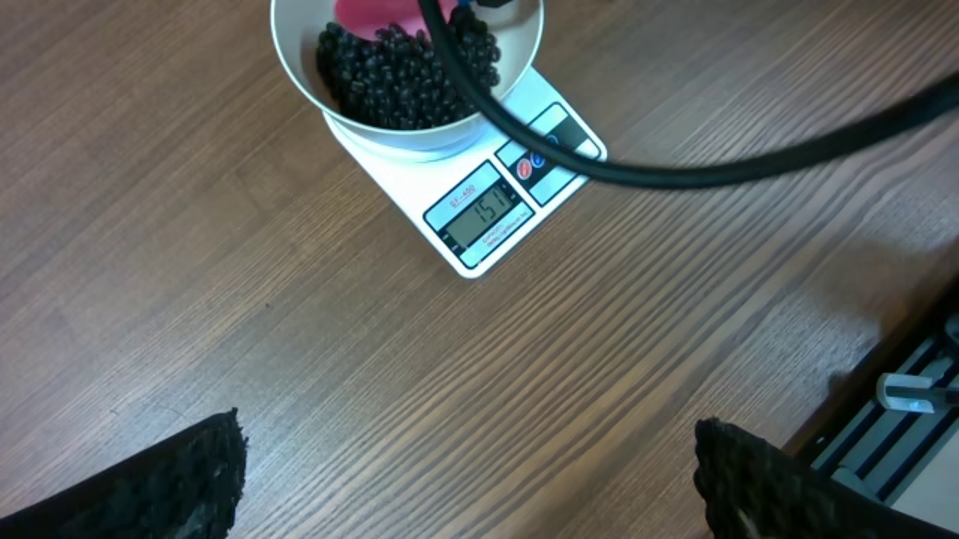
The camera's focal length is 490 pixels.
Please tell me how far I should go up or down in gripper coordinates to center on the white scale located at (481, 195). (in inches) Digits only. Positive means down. 1.5
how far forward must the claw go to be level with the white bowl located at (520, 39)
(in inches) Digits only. 11.6
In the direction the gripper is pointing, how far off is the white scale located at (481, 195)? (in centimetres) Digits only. 28.1
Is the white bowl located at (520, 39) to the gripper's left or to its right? right
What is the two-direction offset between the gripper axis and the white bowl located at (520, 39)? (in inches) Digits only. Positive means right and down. 1.0, -2.7
